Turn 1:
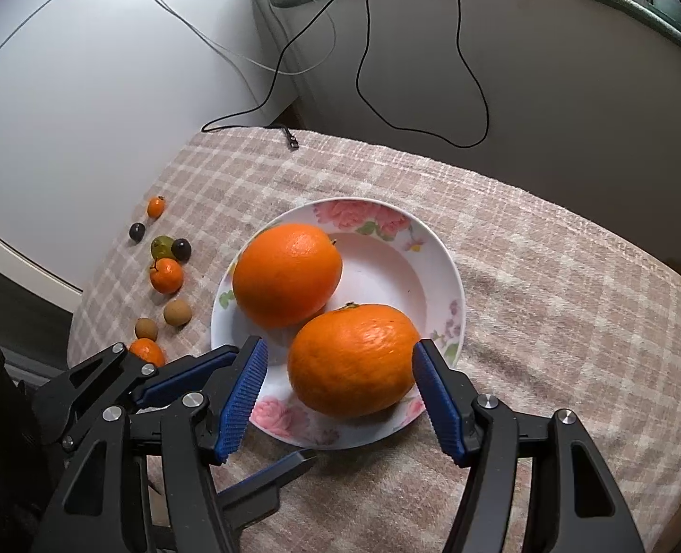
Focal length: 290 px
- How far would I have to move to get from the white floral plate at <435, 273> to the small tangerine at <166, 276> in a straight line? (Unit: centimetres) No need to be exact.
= 25
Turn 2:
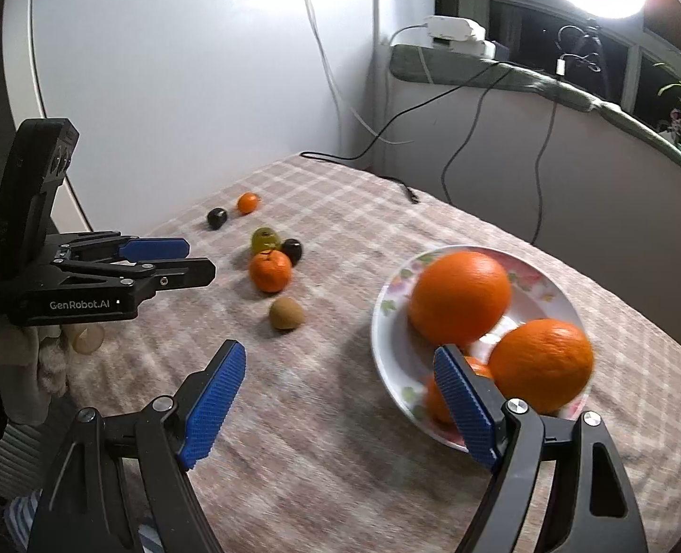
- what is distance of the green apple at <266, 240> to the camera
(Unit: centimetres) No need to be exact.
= 27
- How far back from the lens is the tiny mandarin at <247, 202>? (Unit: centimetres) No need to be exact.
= 33
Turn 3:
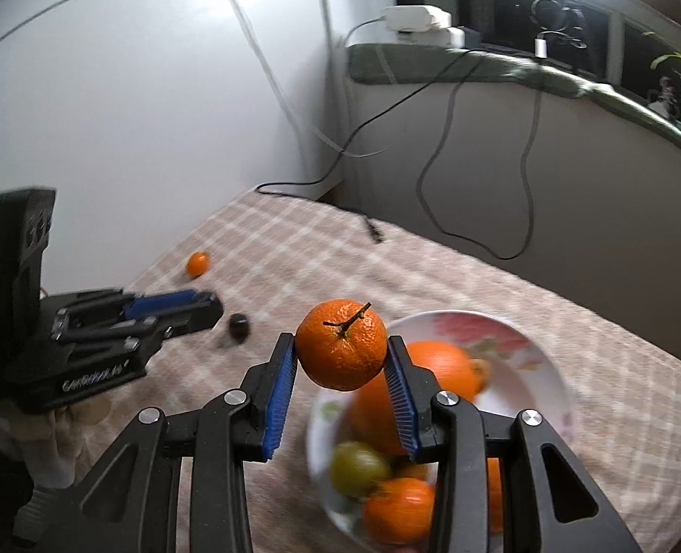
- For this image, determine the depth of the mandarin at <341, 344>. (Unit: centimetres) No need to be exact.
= 10
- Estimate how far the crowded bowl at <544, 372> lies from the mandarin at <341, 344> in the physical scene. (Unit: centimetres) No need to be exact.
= 16
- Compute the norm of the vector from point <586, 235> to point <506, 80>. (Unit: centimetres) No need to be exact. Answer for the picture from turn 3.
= 30
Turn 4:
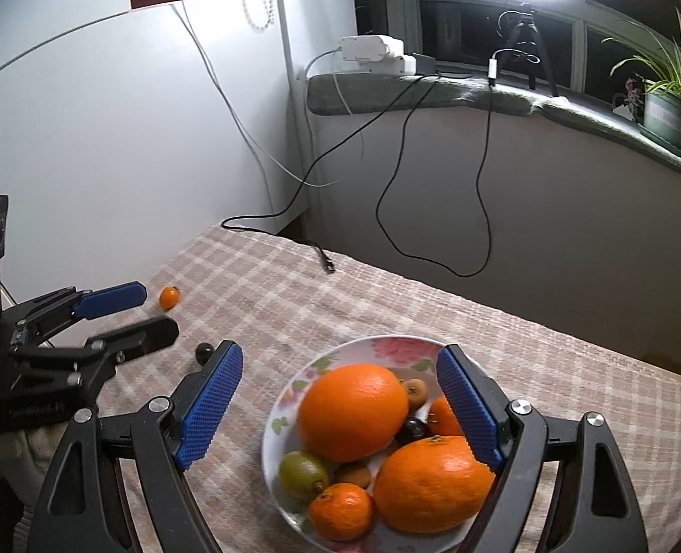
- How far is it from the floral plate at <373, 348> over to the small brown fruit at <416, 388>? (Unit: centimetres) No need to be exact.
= 5
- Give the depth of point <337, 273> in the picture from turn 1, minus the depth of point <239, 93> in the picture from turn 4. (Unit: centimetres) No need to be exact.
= -23
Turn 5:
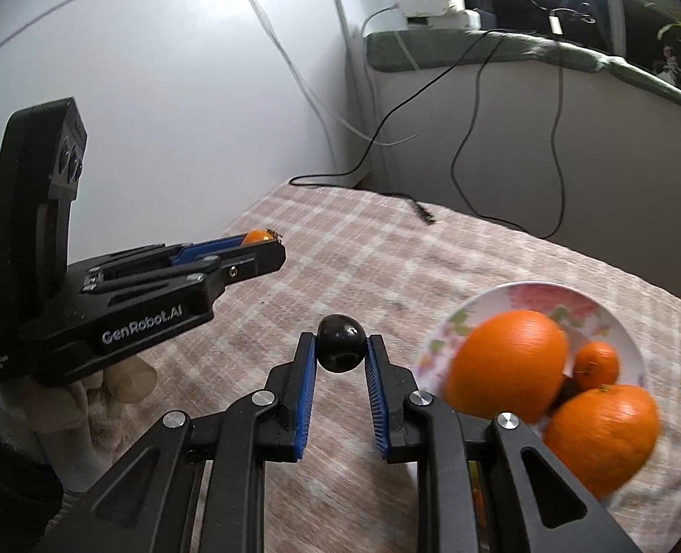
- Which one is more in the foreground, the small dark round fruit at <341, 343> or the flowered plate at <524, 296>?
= small dark round fruit
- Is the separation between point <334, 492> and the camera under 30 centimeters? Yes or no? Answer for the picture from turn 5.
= yes
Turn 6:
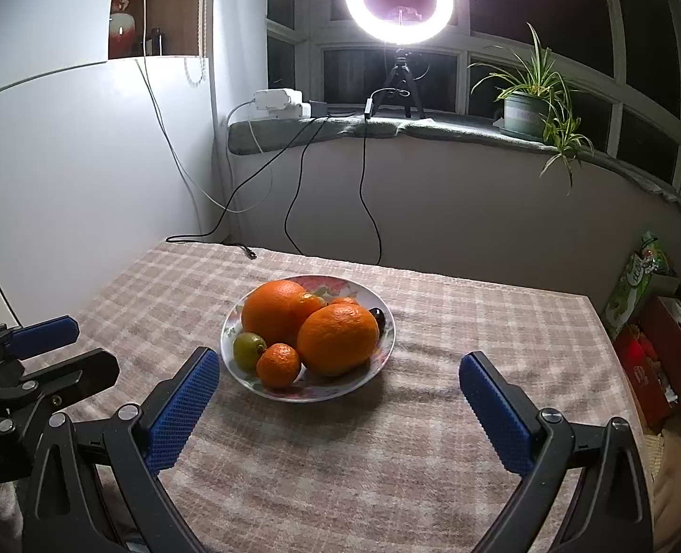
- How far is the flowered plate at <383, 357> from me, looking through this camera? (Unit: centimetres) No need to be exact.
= 26
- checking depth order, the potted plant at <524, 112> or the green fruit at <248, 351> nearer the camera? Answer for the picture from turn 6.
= green fruit
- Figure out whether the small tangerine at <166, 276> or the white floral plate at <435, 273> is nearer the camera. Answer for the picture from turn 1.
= white floral plate
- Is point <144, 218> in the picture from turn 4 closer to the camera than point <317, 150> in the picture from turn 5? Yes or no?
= yes
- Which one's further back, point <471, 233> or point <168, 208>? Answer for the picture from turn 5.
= point <168, 208>
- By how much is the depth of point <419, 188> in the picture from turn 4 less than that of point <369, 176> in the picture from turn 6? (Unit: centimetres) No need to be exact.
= 10
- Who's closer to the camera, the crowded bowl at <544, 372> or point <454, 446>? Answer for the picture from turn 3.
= point <454, 446>
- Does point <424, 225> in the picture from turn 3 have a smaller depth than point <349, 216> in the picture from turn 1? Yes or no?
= no
